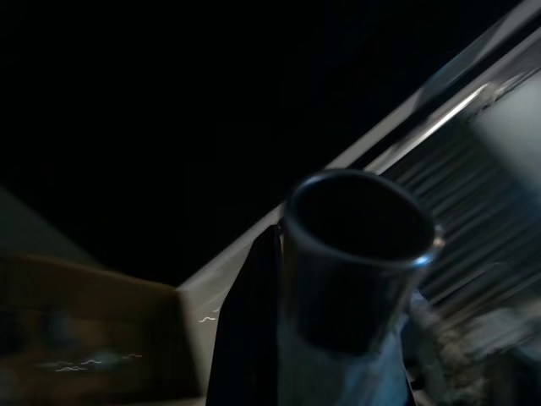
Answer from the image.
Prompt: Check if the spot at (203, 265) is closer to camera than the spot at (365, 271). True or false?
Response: False.

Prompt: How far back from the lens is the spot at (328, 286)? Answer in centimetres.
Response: 7.6 centimeters.

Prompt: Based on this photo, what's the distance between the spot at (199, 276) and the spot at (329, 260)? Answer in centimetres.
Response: 92.9 centimeters.

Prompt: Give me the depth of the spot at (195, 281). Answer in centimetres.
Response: 96.6 centimeters.

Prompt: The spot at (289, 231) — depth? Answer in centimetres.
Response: 7.6 centimeters.

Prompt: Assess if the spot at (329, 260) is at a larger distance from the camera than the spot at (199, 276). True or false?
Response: False.

